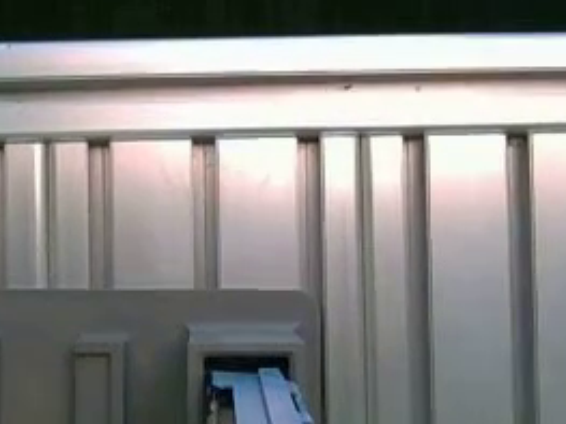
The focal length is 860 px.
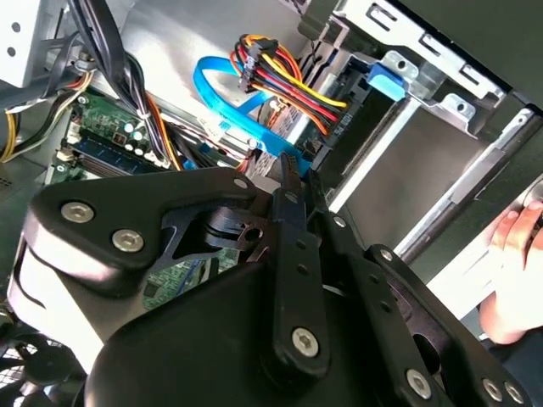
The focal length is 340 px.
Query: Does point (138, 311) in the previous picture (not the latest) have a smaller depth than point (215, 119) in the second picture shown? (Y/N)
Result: N.
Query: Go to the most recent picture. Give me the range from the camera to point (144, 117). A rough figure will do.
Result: 233 millimeters.
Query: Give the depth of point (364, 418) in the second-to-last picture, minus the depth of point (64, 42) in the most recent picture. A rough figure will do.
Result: 122 millimeters.
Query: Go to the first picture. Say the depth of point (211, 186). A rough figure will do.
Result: 324 millimeters.
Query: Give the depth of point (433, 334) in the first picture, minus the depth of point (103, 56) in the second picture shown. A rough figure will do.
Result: 144 millimeters.
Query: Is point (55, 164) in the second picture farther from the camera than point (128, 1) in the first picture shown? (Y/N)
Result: N.
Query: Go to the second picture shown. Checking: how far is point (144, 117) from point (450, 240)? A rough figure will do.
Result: 205 millimeters.
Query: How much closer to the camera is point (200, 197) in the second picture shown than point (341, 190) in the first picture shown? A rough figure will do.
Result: 226 millimeters.
